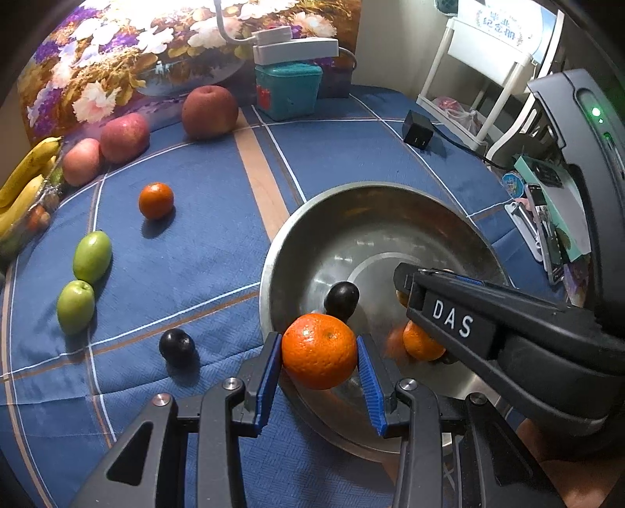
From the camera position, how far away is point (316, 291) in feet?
0.610

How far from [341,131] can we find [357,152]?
5.4 centimetres

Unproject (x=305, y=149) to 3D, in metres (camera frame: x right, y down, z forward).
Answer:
(-0.013, -0.151, 0.259)

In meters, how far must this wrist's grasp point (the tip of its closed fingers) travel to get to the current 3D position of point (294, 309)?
0.042

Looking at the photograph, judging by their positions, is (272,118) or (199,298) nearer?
(199,298)

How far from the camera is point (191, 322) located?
159 millimetres

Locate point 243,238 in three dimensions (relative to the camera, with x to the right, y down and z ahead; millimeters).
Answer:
(-62, -31, 195)

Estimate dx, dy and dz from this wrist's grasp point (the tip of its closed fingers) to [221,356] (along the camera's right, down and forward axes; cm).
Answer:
(-6.7, 2.3, 2.2)

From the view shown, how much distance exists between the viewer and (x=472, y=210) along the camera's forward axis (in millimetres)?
265

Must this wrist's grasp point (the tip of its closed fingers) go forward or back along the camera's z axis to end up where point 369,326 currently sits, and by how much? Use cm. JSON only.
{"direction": "forward", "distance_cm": 4.9}

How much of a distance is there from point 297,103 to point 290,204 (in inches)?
7.12

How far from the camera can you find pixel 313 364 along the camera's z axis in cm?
9.9

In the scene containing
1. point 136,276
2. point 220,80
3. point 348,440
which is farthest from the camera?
point 220,80

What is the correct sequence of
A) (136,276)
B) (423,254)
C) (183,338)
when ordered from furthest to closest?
(423,254) > (136,276) > (183,338)

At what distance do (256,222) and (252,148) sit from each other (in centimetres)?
11.5

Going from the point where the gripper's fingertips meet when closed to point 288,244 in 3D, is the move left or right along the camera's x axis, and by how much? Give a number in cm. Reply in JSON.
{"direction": "left", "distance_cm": 1.9}

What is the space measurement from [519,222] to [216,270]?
1.426 ft

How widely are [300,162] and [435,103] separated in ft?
1.578

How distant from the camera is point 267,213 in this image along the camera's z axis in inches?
8.26

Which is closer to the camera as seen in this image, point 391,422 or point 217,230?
point 391,422

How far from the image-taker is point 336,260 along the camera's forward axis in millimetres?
200

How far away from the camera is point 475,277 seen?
20.6 centimetres

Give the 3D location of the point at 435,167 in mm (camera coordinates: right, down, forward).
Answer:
(174, -158, 293)

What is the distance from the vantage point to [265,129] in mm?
270

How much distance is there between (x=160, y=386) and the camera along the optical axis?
13.4 centimetres

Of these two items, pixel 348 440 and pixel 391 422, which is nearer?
pixel 391 422

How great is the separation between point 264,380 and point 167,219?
192 millimetres
